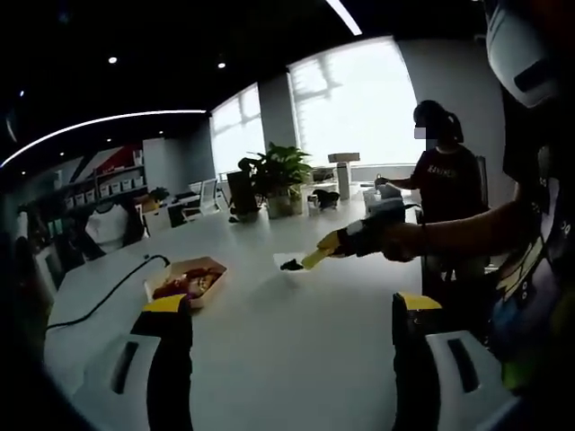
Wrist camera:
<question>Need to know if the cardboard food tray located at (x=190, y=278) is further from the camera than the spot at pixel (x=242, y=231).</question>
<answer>No.</answer>
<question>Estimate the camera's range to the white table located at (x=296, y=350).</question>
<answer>19.8 centimeters.</answer>
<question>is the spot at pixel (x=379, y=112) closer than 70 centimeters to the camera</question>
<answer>No.</answer>
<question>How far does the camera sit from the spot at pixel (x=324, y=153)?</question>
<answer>240.4 centimeters.</answer>
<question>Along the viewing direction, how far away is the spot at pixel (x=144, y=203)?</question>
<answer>208.8 centimeters.</answer>
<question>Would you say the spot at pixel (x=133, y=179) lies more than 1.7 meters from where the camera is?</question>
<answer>Yes.</answer>
